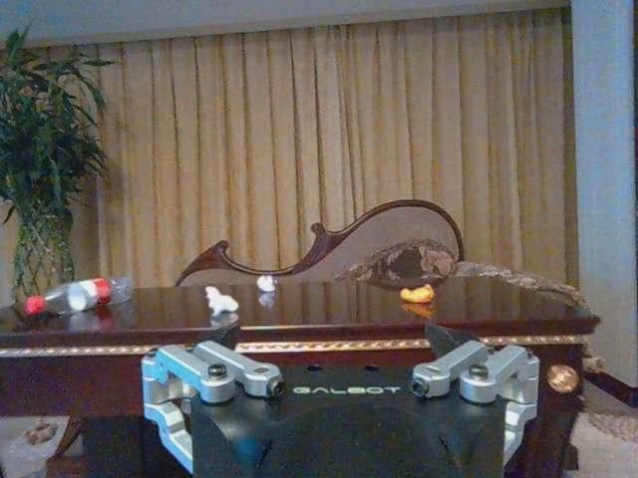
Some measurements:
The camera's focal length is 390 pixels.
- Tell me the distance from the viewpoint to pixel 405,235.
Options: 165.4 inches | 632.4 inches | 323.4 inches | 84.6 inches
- 84.6 inches
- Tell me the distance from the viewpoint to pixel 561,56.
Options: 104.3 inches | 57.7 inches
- 104.3 inches
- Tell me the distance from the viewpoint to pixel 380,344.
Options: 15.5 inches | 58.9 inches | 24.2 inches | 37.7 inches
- 24.2 inches
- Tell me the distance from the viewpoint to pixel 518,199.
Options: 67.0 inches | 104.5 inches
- 104.5 inches
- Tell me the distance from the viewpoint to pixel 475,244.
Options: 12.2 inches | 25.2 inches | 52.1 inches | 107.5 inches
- 107.5 inches
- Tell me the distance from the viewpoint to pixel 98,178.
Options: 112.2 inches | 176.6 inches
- 112.2 inches
